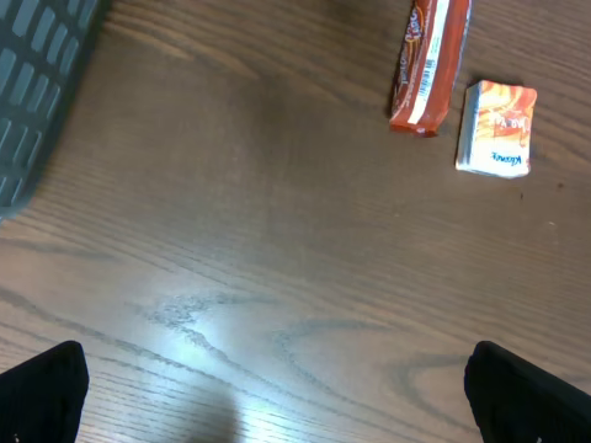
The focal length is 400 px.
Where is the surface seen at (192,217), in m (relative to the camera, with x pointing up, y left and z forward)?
(0.004, 0.087, 0.336)

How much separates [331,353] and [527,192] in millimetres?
233

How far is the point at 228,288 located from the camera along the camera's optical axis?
340mm

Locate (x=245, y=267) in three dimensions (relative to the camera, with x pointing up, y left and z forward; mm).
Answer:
(-40, 43, 342)

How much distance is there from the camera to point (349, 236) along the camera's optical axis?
0.354 m

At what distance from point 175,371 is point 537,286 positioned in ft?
1.102

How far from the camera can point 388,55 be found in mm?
358

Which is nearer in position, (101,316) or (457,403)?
(101,316)

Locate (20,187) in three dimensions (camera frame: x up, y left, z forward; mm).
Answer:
(26, 210, 293)

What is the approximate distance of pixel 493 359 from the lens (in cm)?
8.6

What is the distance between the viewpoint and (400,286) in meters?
0.361

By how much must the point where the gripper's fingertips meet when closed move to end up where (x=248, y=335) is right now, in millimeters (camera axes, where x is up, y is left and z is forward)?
(-64, 35, 248)

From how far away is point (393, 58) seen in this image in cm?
35.8

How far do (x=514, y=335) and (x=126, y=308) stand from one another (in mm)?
348

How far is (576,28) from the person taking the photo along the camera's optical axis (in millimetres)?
386

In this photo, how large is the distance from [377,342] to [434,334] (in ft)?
0.174

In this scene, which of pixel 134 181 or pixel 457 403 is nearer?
pixel 134 181

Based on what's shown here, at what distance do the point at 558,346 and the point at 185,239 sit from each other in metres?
0.357

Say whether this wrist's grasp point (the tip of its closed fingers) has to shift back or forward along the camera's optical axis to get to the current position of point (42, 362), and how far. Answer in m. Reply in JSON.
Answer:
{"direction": "back", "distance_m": 0.017}

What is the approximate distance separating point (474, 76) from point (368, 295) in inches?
8.74

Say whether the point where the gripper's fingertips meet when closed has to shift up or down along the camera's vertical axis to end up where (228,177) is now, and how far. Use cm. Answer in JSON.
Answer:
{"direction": "up", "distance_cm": 7.1}

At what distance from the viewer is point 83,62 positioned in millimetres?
315

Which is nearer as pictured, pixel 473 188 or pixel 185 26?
pixel 185 26

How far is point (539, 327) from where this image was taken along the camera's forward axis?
379 mm

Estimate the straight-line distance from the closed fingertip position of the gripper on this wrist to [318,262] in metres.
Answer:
0.257
